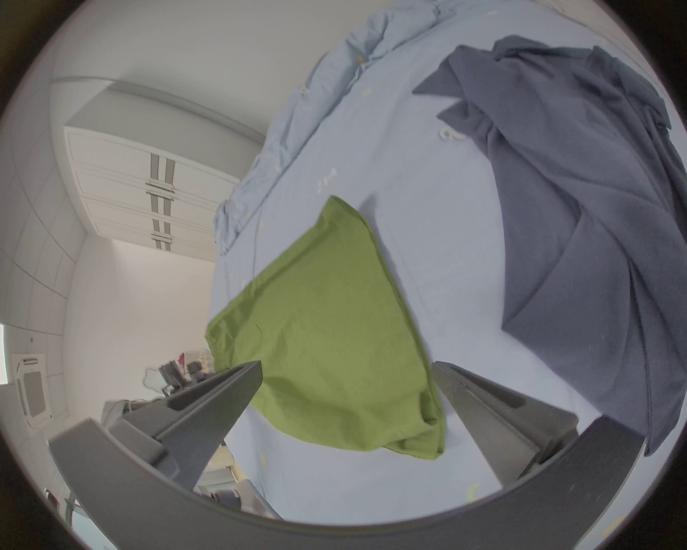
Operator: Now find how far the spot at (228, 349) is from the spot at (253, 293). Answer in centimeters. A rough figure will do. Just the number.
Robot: 21
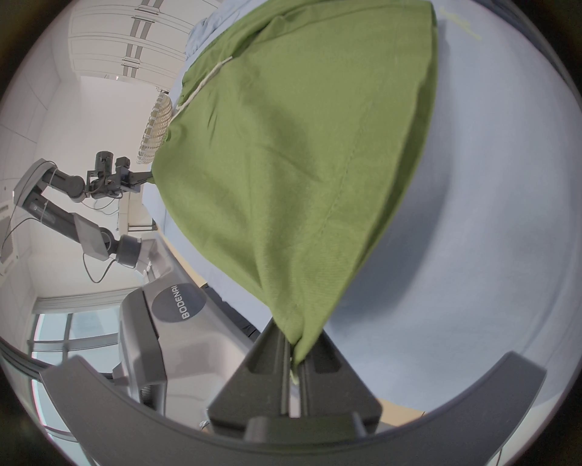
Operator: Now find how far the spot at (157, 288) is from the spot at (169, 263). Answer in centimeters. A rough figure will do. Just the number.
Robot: 9
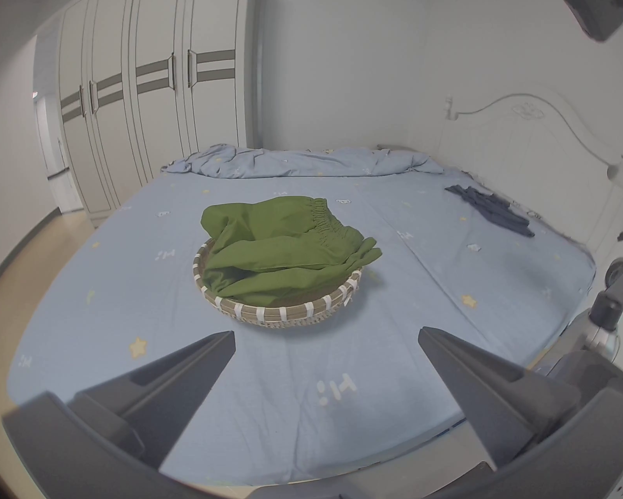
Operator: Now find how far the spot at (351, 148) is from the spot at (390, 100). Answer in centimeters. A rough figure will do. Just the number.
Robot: 103
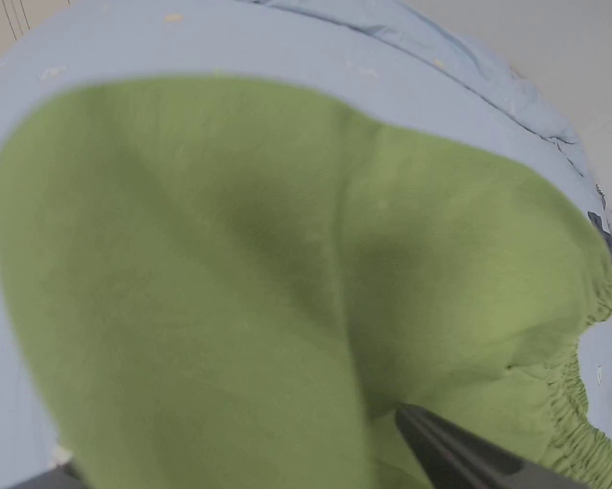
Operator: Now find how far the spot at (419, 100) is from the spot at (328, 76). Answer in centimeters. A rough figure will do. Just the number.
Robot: 14
